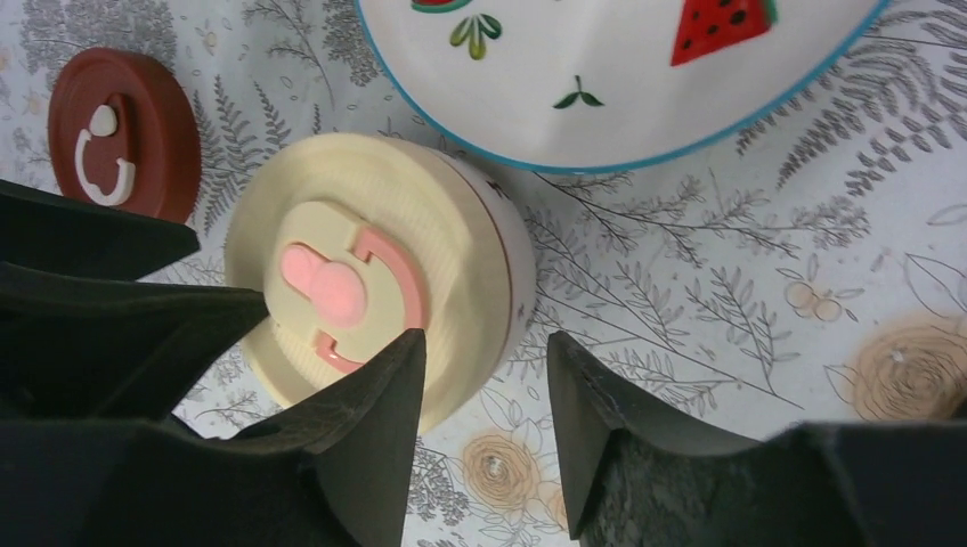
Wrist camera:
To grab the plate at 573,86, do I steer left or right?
right
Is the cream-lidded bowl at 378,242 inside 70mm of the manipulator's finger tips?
yep
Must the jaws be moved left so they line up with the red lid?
yep
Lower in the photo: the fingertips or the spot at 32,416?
the spot at 32,416
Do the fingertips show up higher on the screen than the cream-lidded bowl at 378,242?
nope
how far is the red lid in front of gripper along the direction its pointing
163mm
